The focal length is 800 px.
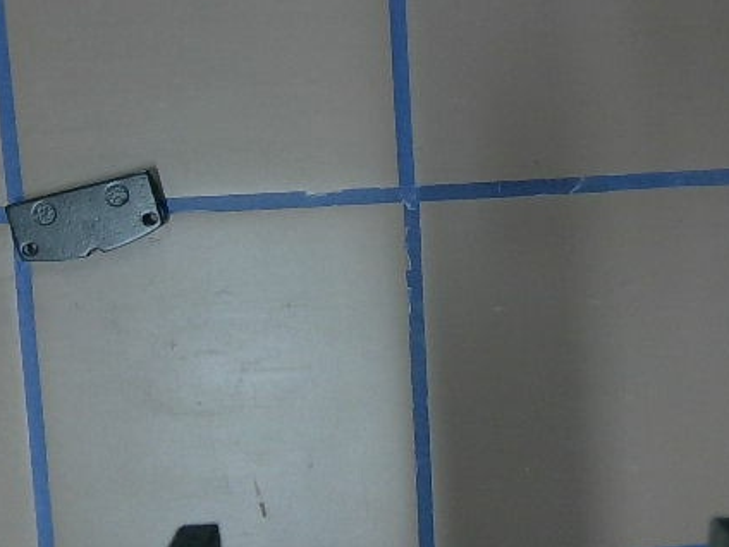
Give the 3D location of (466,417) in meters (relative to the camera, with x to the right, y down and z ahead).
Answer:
(0.065, 0.090, 0.503)

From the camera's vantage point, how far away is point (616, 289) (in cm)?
49.0

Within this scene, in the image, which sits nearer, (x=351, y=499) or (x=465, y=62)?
(x=465, y=62)

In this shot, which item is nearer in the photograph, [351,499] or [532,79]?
[532,79]

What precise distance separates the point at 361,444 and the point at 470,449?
0.069 metres

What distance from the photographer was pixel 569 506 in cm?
50.8

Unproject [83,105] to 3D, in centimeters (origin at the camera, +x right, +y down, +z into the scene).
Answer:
(-16.9, -10.1, 48.7)

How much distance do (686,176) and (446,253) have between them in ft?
0.509

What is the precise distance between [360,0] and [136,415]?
0.290 meters

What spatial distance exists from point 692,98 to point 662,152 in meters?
0.036

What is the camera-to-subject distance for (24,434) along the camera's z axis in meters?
0.512

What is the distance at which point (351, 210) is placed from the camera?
0.490m

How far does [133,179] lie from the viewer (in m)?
0.483

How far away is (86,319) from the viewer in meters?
0.502

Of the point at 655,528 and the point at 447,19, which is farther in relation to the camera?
the point at 655,528

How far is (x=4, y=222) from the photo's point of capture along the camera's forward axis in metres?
0.496

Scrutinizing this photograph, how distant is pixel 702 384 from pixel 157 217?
353 millimetres

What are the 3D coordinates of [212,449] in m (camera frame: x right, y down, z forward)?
(-0.096, 0.111, 0.510)

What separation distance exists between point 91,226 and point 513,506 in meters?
0.314

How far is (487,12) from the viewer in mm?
473

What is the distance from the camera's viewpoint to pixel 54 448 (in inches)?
20.19
